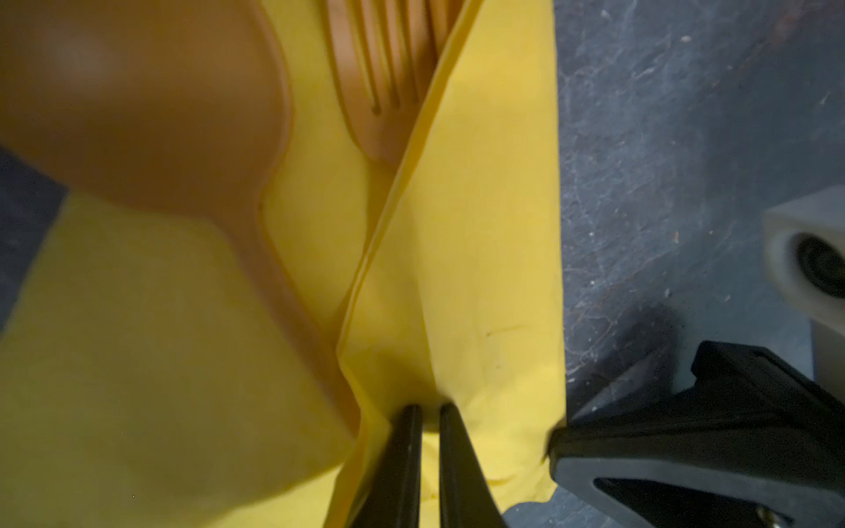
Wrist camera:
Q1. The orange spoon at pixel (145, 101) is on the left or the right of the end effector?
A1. left

